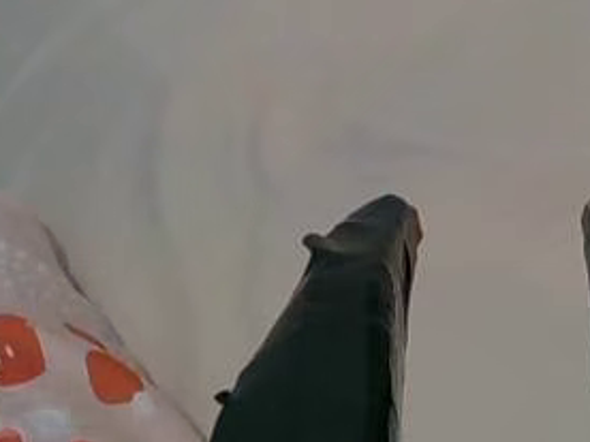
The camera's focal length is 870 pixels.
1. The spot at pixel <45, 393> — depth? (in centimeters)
42.8 cm
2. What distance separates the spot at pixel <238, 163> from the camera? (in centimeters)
57.1 cm
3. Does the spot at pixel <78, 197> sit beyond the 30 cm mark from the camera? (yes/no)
Yes
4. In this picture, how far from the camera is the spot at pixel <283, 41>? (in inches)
24.3 in
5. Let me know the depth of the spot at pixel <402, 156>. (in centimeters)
49.4 cm
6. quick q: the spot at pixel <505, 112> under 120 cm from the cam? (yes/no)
Yes
